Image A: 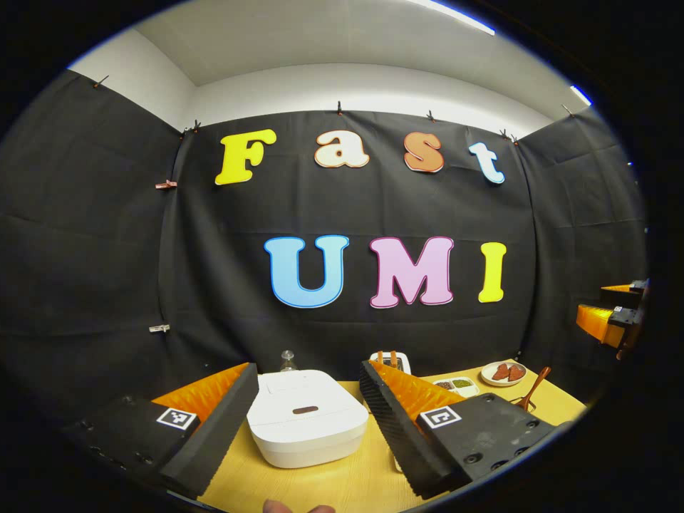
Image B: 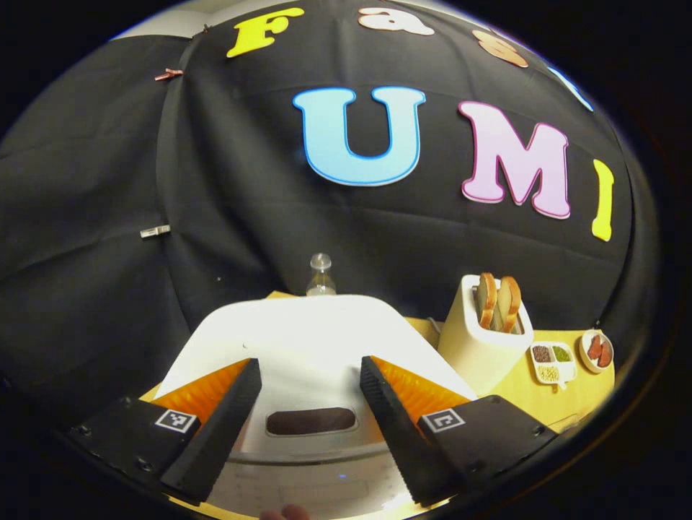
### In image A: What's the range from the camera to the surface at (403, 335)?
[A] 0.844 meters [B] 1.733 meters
[A] 0.844 meters

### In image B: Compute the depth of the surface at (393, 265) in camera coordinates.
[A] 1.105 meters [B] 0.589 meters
[B] 0.589 meters

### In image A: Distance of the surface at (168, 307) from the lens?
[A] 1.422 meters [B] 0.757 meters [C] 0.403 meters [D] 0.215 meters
[B] 0.757 meters

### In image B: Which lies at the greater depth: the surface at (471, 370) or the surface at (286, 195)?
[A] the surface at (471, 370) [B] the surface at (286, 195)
[B] the surface at (286, 195)

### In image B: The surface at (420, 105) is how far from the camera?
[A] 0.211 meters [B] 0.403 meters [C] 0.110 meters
[B] 0.403 meters

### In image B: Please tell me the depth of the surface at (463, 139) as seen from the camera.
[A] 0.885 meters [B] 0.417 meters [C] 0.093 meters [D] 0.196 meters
[B] 0.417 meters

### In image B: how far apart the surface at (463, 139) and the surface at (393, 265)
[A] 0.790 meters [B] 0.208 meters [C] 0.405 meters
[C] 0.405 meters

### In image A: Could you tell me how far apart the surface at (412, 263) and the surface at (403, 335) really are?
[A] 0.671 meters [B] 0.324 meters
[B] 0.324 meters

